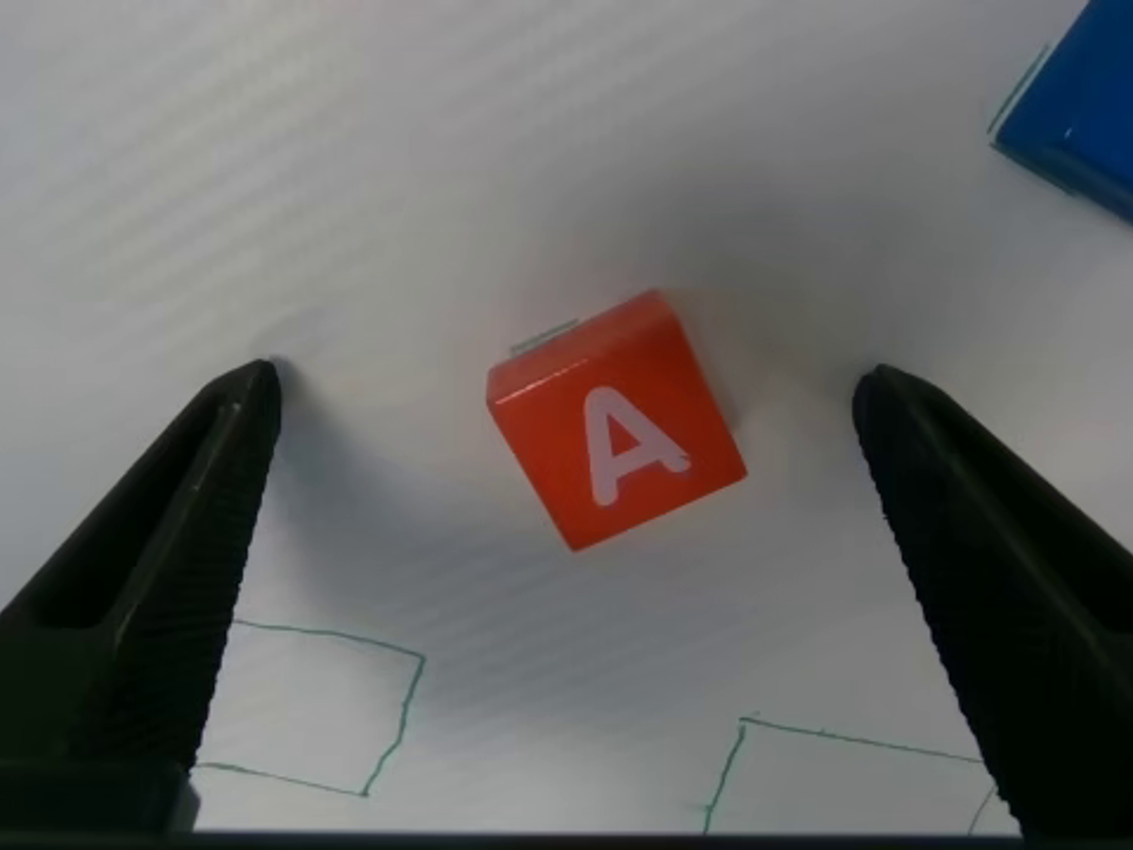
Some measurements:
the block located at (600, 400) physical width:
29 mm.
the block located at (600, 400) observed depth:
109 mm.
